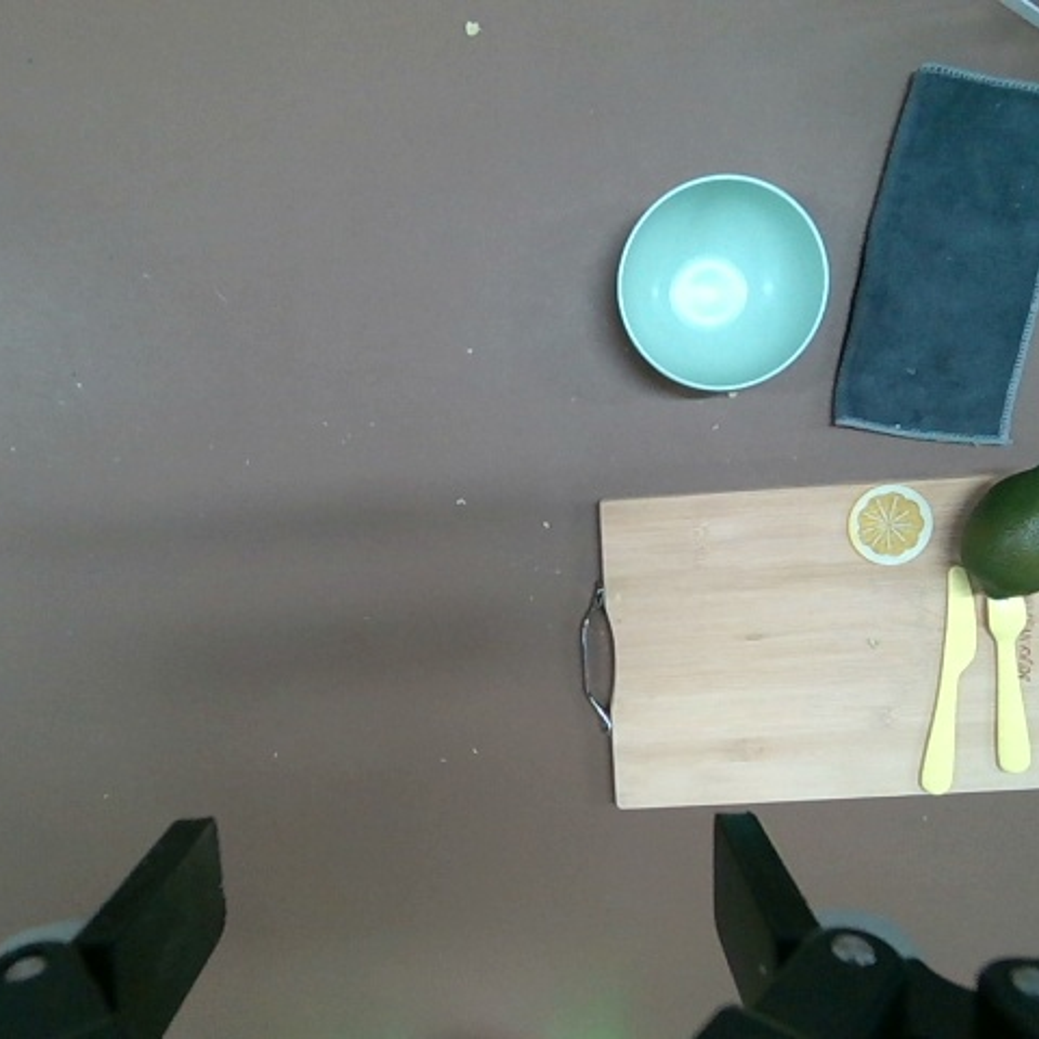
### Should someone behind the camera, looking the same way, grab the cutting board at 776,654 with their right or left hand to avoid reaching across their body?
A. right
B. left
A. right

### To centre the green bowl at 724,260 in the photo, should the camera be panned right or left?
A. right
B. left
A. right

